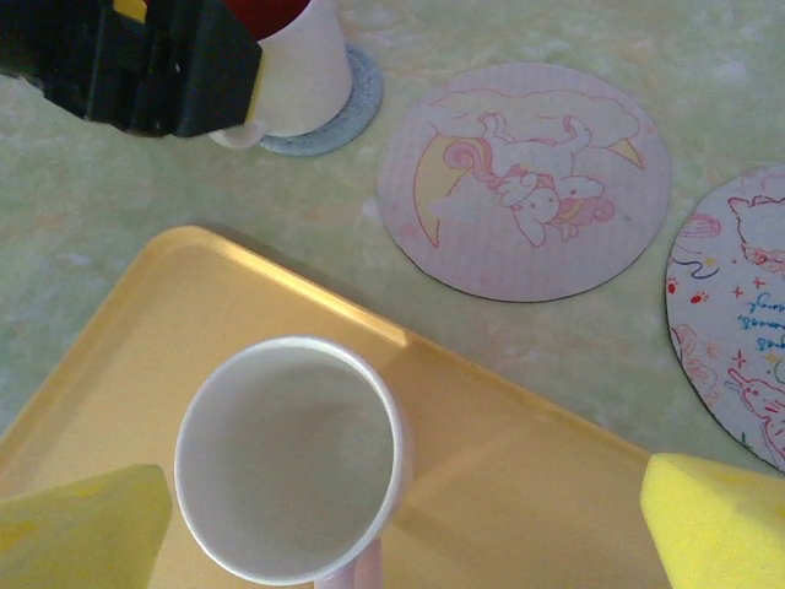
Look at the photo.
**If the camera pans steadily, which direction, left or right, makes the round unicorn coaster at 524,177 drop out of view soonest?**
left

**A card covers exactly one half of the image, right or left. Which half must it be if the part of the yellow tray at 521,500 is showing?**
left

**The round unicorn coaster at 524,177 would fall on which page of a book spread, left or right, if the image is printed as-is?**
right

